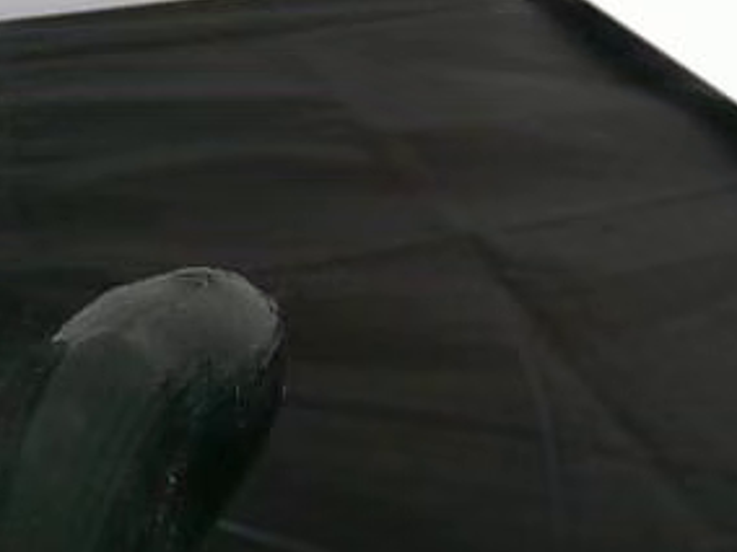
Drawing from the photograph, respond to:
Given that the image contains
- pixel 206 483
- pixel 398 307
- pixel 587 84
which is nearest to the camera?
pixel 206 483

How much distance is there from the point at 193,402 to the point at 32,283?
1.016 ft

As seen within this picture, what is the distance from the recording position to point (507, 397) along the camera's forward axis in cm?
32.2

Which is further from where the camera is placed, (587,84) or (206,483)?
(587,84)

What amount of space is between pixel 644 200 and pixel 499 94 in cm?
10.6

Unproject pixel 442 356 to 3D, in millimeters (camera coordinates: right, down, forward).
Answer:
(24, 26, 338)

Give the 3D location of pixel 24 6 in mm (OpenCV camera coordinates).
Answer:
(-182, -144, 568)

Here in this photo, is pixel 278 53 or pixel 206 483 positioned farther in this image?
pixel 278 53

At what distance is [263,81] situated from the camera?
0.50 meters

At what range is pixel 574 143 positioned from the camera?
0.45 meters

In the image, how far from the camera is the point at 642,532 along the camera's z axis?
278 mm

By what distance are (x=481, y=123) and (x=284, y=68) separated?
106 mm

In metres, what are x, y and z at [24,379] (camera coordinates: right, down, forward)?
(-0.024, 0.007, 0.076)

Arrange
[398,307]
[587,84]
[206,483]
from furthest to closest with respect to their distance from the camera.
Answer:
[587,84]
[398,307]
[206,483]

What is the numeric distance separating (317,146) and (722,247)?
0.564 ft

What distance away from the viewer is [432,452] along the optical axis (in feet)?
0.99

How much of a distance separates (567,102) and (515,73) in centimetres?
3.6

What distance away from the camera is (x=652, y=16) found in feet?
1.64

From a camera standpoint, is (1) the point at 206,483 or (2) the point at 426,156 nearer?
(1) the point at 206,483

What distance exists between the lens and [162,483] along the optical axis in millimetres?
71

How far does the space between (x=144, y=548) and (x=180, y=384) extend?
1.3 cm

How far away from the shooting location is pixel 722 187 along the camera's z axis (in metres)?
0.41

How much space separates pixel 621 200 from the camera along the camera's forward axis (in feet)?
1.34
